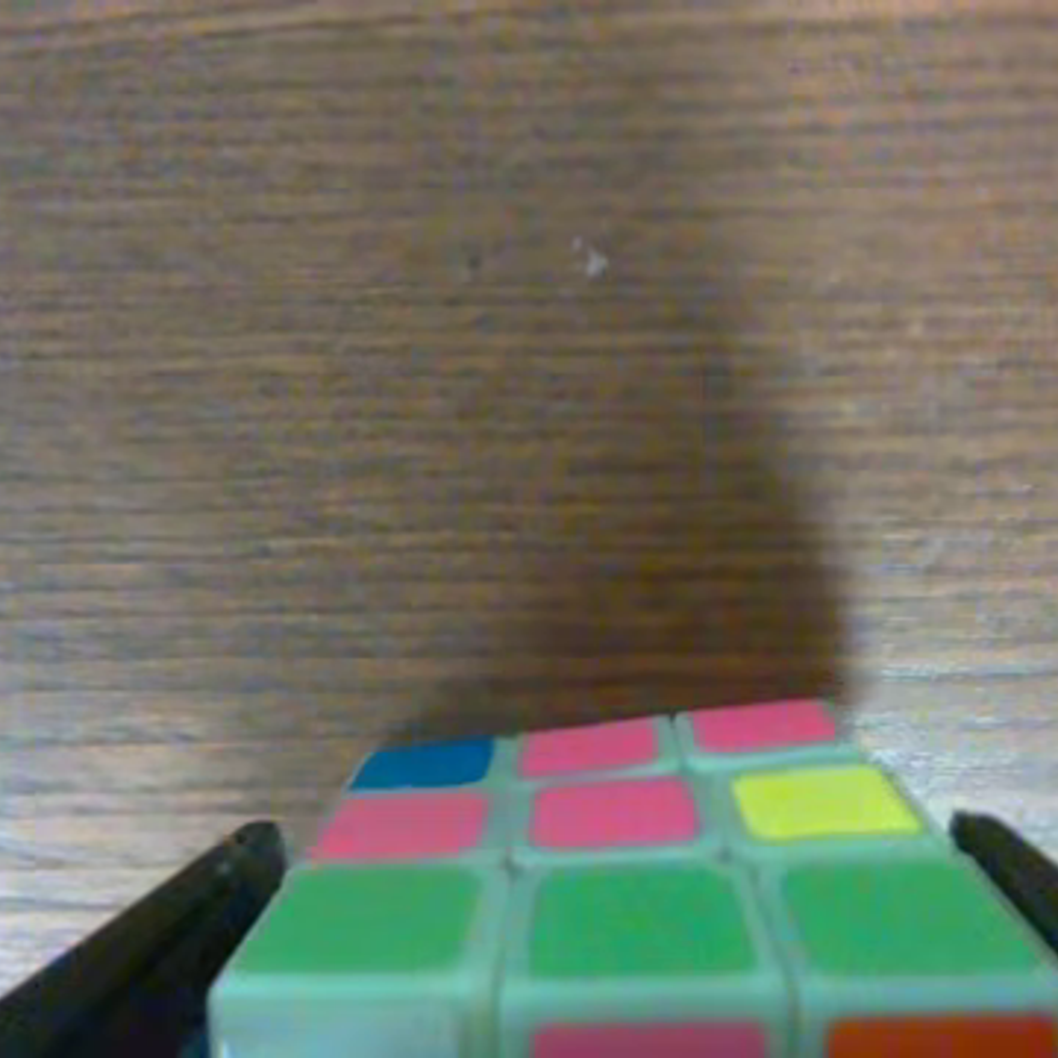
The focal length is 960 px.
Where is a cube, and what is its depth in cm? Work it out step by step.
Location: (930, 974)
Opposite edges: (789, 956), (1053, 956)
Apparent span = 1053 - 789 = 264 px
Actual span ≈ 1.8 cm
Distance from the camera = focal length * actual span / apparent span = 960 * 1.8 / 264 = 6.5 cm
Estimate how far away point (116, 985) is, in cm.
6.4
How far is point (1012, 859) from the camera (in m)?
0.082
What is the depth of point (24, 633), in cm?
11.7
